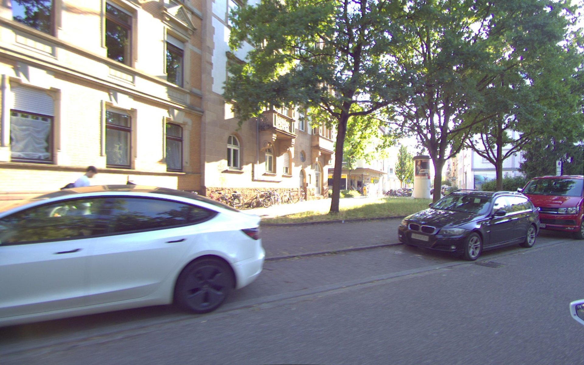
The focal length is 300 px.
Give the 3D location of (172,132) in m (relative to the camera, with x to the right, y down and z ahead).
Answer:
(-5.57, -2.31, 13.68)

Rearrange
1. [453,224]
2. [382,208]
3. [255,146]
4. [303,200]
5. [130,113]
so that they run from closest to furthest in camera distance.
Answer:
[453,224] < [130,113] < [382,208] < [255,146] < [303,200]

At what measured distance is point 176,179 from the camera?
13.2m

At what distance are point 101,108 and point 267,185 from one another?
426 inches

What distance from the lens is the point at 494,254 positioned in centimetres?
691

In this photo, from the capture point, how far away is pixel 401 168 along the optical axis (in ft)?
168

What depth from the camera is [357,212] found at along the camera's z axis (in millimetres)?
12704

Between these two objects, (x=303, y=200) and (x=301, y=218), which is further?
(x=303, y=200)

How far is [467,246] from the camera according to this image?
654 centimetres

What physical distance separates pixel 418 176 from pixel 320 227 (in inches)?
819

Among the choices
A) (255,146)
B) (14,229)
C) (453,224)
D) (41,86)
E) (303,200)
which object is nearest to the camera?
(14,229)

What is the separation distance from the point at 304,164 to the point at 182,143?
13.6 metres

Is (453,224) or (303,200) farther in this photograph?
(303,200)

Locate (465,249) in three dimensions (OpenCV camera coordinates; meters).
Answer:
(3.72, 1.36, 6.50)

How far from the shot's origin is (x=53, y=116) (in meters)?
8.98

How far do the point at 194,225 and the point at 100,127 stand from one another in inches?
347

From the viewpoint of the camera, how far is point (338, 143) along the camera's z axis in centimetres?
1358

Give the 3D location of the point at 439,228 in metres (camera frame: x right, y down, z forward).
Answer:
(3.22, 0.93, 6.64)

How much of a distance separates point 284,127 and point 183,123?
308 inches

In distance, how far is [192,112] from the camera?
14.0m

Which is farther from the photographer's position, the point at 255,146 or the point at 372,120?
the point at 372,120

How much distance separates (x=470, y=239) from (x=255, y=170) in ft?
43.9

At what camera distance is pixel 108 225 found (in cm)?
320
